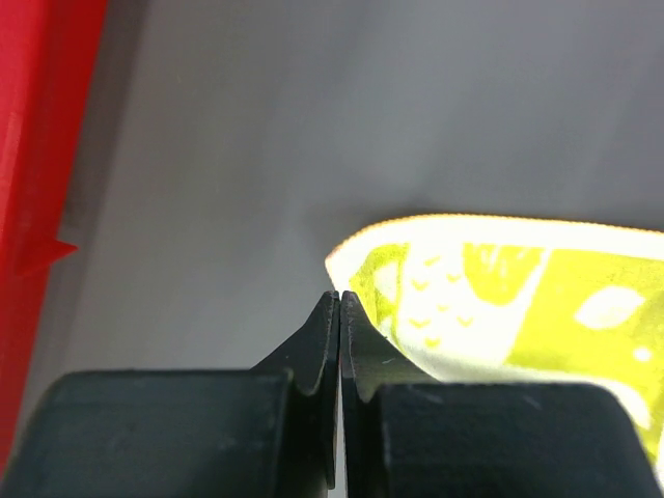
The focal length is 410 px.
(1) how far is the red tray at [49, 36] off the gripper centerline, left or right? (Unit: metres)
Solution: 0.089 m to the left.
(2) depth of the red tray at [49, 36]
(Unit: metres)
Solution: Its depth is about 0.122 m.
